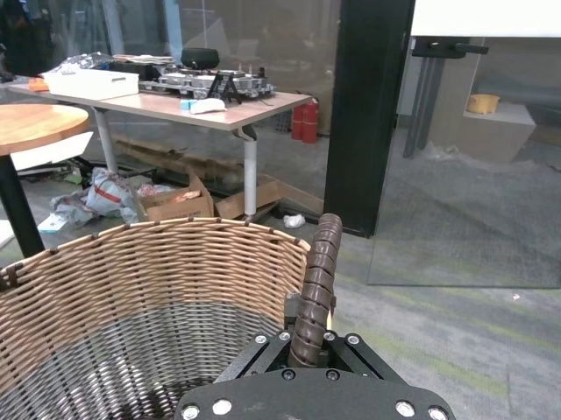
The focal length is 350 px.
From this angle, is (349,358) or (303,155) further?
(303,155)

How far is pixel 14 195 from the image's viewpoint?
1108mm

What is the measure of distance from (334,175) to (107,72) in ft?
3.904

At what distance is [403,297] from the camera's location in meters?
1.486

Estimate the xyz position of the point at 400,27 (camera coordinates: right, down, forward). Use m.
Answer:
(0.489, -0.755, 1.402)

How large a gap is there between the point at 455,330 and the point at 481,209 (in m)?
0.488

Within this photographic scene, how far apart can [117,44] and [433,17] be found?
7.102 ft

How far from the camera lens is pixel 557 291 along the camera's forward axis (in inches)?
60.50

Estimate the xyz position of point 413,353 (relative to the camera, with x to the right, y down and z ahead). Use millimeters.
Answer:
(477, 511, 1235)

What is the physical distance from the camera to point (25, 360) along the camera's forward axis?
33.5 centimetres

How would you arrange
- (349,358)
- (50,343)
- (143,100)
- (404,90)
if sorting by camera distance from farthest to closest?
(143,100), (404,90), (50,343), (349,358)

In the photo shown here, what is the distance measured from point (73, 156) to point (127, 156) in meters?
0.560

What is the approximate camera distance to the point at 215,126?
47.23 inches

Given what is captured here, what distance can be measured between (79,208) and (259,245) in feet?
5.879

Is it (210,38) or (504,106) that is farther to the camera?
(210,38)

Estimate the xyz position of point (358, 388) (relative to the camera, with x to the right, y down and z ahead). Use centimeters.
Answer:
(2.5, 5.7, 11.1)

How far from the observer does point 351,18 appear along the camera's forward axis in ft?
4.805

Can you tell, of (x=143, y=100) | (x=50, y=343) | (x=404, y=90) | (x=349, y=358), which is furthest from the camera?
(x=143, y=100)

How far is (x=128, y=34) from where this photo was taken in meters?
2.296

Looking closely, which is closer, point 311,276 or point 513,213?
point 311,276

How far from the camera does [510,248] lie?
1454 mm

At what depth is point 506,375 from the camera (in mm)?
1160

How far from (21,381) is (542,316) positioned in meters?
1.722
